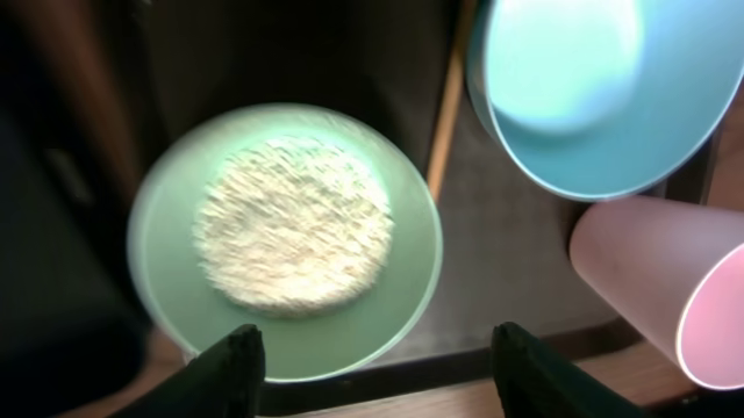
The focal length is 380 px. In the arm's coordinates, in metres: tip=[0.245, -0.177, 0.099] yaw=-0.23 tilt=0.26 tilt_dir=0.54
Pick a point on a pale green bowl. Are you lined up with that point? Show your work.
Pale green bowl: at (321, 346)
Going straight down, the gripper lands at: (335, 220)
Error right in the image ≈ -0.010 m
Error up in the image ≈ -0.053 m
Image right, in the arm's axes = (cos(yaw), sin(yaw)) = (cos(-0.23), sin(-0.23)) = (0.974, -0.228)
Image up, in the arm's axes = (-sin(yaw), cos(yaw)) = (0.228, 0.974)
Move = error right × image right + error up × image up = -0.010 × (0.974, -0.228) + (-0.053) × (0.228, 0.974) = (-0.022, -0.049) m
New position = tip + move = (0.245, -0.177) + (-0.022, -0.049) = (0.223, -0.226) m
Length of the move = √((-0.022)² + (-0.049)²) = 0.054 m
Lined up (within 0.02 m)? 0.054 ≥ 0.02, so no
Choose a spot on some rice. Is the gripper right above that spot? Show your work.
Rice: at (293, 228)
Going straight down, the gripper lands at: (335, 220)
Error right in the image ≈ -0.022 m
Error up in the image ≈ -0.003 m
Image right, in the arm's axes = (cos(yaw), sin(yaw)) = (cos(-0.23), sin(-0.23)) = (0.974, -0.228)
Image up, in the arm's axes = (-sin(yaw), cos(yaw)) = (0.228, 0.974)
Move = error right × image right + error up × image up = -0.022 × (0.974, -0.228) + (-0.003) × (0.228, 0.974) = (-0.022, 0.002) m
New position = tip + move = (0.245, -0.177) + (-0.022, 0.002) = (0.223, -0.175) m
Length of the move = √((-0.022)² + 0.002²) = 0.022 m
Lined up (within 0.02 m)? 0.022 ≥ 0.02, so no
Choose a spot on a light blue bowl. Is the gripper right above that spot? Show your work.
Light blue bowl: at (598, 164)
Going straight down, the gripper lands at: (335, 220)
Error right in the image ≈ 0.122 m
Error up in the image ≈ 0.033 m
Image right, in the arm's axes = (cos(yaw), sin(yaw)) = (cos(-0.23), sin(-0.23)) = (0.974, -0.228)
Image up, in the arm's axes = (-sin(yaw), cos(yaw)) = (0.228, 0.974)
Move = error right × image right + error up × image up = 0.122 × (0.974, -0.228) + 0.033 × (0.228, 0.974) = (0.126, 0.004) m
New position = tip + move = (0.245, -0.177) + (0.126, 0.004) = (0.371, -0.173) m
Length of the move = √(0.126² + 0.004²) = 0.126 m
Lined up (within 0.02 m)? 0.126 ≥ 0.02, so no
